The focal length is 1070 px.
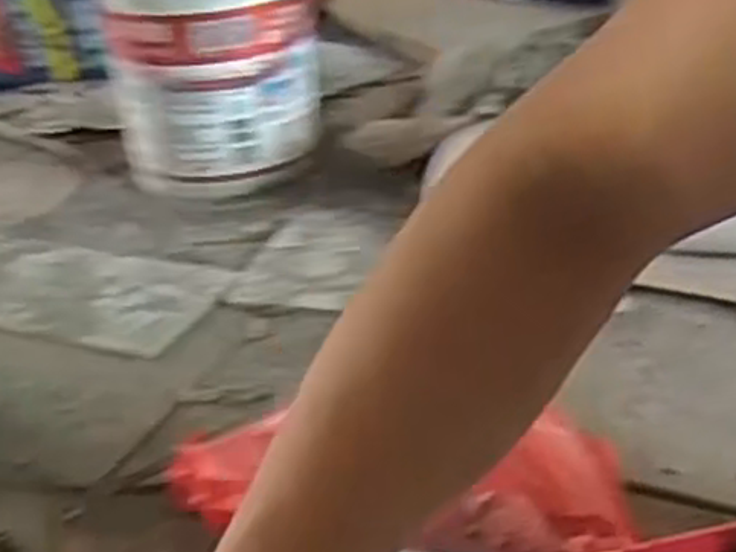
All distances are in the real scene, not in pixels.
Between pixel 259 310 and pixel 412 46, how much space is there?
90.6cm

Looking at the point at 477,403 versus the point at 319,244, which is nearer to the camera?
the point at 477,403

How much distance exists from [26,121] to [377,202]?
2.548 feet

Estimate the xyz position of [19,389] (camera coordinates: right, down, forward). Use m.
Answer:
(-0.351, 0.114, 1.070)

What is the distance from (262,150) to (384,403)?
1.14m

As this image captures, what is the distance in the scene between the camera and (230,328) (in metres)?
1.15

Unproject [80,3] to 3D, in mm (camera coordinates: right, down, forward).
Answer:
(-519, -489, 1949)

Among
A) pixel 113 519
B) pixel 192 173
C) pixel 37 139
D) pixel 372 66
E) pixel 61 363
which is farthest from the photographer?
pixel 372 66

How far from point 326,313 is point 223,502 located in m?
0.40

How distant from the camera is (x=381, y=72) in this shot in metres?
1.99

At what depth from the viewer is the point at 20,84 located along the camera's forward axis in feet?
6.61

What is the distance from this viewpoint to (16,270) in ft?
4.36

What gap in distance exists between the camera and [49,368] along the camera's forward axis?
1098mm

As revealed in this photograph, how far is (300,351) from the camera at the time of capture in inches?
43.51

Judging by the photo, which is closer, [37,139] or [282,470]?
[282,470]

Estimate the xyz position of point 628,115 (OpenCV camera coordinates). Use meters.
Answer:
(0.087, -0.053, 0.361)

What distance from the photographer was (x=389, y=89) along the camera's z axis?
1919 mm

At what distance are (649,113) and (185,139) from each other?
45.46 inches

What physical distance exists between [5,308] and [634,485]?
745 mm

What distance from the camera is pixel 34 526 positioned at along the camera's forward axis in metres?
0.88

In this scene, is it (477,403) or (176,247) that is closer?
(477,403)

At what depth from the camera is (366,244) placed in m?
1.29

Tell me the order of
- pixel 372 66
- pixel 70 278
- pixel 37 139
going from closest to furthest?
pixel 70 278, pixel 37 139, pixel 372 66
